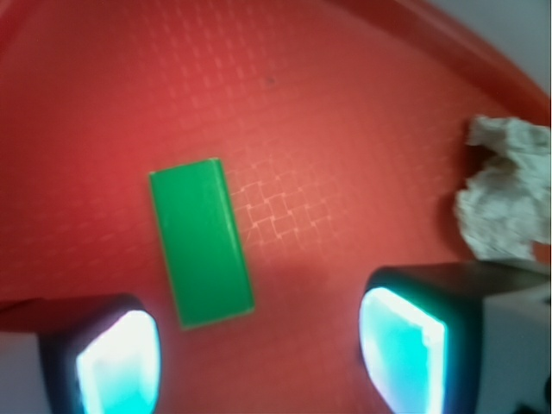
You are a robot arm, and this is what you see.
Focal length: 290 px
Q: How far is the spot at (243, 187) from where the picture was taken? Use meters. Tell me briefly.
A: Looking through the camera, the spot at (243, 187) is about 0.126 m away.
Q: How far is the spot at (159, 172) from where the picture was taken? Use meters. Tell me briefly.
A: Looking through the camera, the spot at (159, 172) is about 0.110 m away.
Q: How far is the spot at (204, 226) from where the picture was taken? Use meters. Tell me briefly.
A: Looking through the camera, the spot at (204, 226) is about 0.108 m away.
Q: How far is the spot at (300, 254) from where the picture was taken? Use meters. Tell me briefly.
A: Looking through the camera, the spot at (300, 254) is about 0.125 m away.
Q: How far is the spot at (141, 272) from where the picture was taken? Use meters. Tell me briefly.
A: Looking through the camera, the spot at (141, 272) is about 0.117 m away.
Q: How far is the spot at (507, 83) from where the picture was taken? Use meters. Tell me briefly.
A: Looking through the camera, the spot at (507, 83) is about 0.143 m away.
